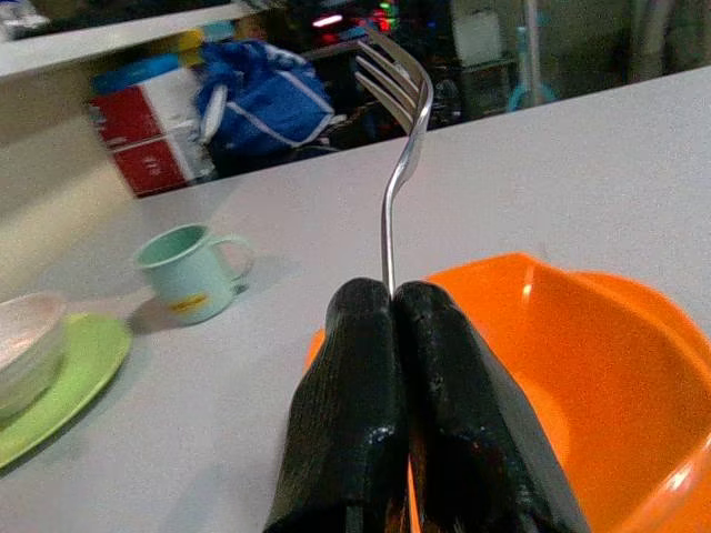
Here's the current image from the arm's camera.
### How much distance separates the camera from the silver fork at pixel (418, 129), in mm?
About 114 millimeters from the camera.

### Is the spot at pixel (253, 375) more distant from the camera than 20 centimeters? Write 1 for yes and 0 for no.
1

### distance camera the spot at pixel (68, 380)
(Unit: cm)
It's about 40.9 centimeters away.

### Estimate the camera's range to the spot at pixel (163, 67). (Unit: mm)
Roughly 921 millimeters from the viewpoint.

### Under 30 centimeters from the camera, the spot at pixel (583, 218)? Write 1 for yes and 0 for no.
0

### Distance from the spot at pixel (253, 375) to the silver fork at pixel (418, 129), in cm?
About 29.0 centimeters, straight-line.

